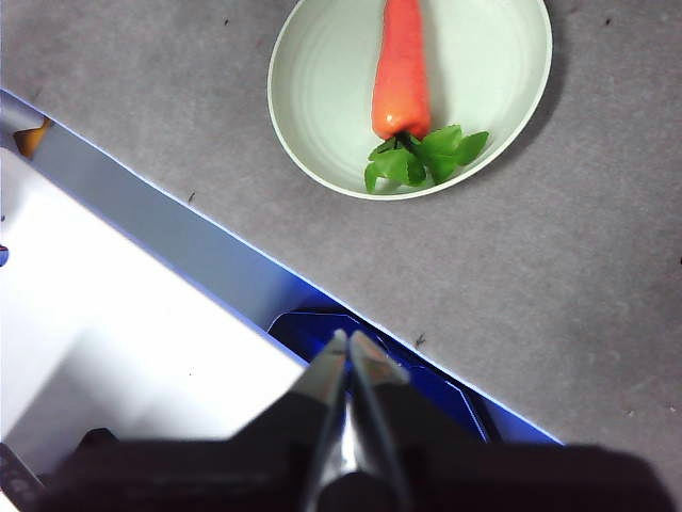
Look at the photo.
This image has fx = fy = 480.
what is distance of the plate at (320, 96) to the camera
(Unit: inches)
14.6 in.
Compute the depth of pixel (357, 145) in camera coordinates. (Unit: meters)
Roughly 0.355 m.
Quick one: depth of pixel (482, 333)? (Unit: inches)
Pixel (482, 333) sits about 12.1 in away.
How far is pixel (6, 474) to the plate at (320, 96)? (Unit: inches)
That's roughly 15.9 in.
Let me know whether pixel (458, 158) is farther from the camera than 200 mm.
yes
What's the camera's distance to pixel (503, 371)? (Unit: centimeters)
Looks like 30.0 cm.
